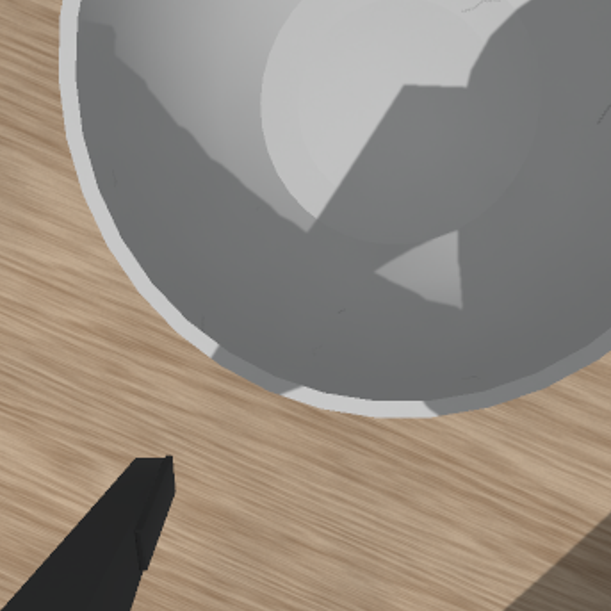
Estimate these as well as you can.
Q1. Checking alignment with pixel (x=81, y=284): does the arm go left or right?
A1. left

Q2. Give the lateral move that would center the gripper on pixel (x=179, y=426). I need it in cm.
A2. left 4.9 centimetres

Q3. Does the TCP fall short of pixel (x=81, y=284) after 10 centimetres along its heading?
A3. no

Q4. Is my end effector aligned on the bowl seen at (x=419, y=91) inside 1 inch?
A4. no

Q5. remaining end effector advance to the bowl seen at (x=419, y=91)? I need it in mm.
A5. 59 millimetres

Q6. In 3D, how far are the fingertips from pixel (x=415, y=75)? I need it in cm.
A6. 8.3 centimetres

